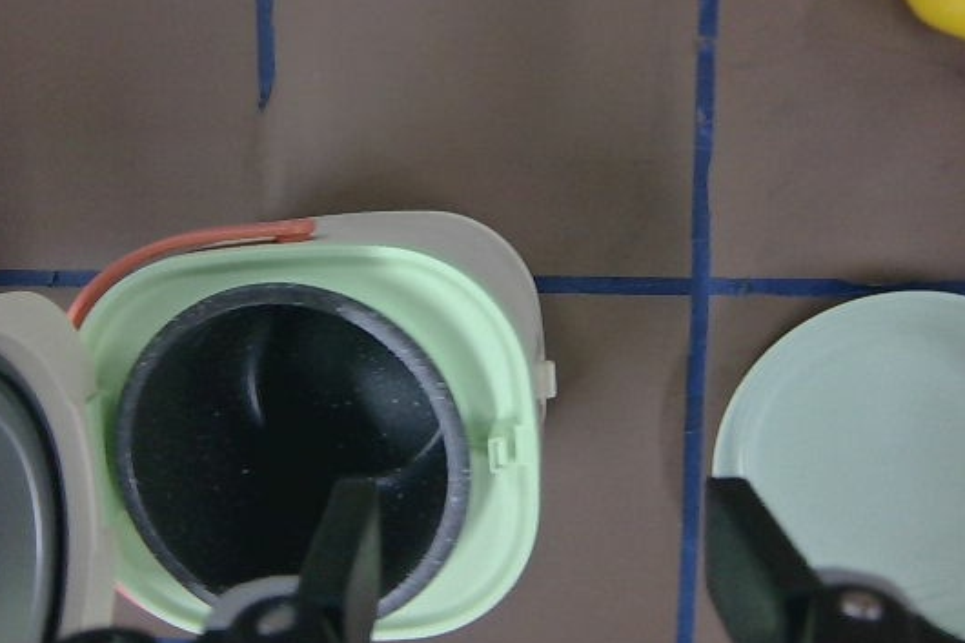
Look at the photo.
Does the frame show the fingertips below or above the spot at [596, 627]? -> Above.
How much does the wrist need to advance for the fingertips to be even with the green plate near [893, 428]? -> 29.2 cm.
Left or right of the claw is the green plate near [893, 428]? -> Right.
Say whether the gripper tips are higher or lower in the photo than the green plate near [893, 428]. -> Lower.
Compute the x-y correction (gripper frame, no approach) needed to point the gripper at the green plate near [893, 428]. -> Right: 21.4 cm / down: 8.6 cm.
